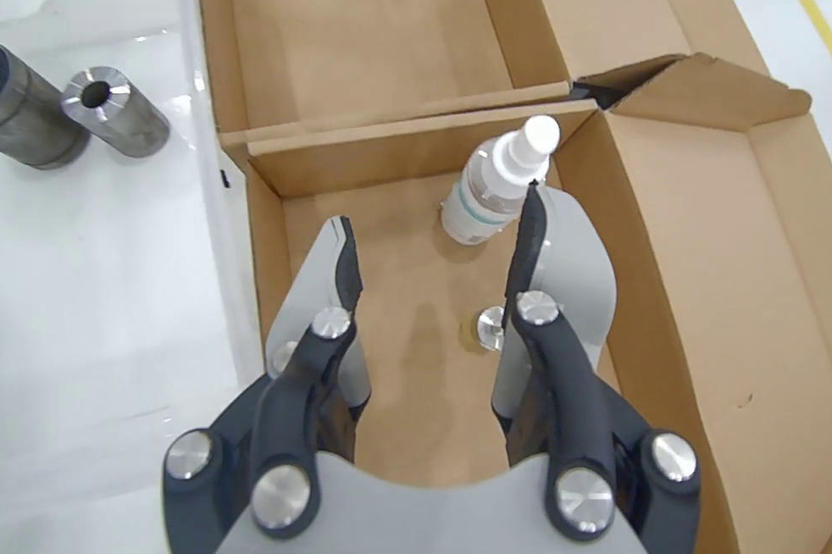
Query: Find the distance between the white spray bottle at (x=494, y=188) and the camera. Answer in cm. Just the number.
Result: 19.1
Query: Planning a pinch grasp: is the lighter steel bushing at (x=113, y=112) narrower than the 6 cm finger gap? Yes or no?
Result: Yes.
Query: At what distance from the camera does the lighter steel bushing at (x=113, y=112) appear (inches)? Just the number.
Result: 8.9
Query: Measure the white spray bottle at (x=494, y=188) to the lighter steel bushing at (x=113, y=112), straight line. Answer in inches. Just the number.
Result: 8.8
